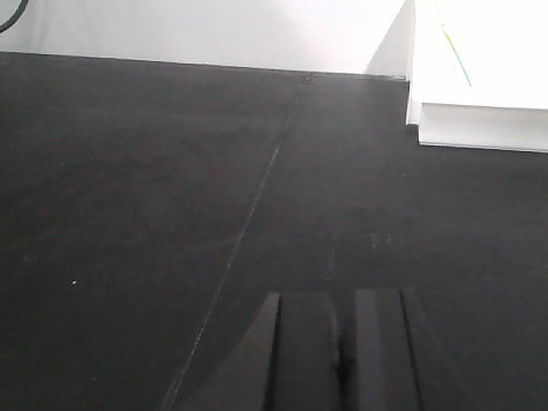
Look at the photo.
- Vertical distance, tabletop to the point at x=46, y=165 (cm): 0.0
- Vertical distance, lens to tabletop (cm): 24.7
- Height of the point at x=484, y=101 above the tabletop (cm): 5.6
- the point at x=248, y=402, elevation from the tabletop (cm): 18.2
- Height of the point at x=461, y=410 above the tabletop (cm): 18.1
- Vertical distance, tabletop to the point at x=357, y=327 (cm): 17.7
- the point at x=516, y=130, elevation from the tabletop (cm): 2.3
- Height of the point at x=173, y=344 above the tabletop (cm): 0.0
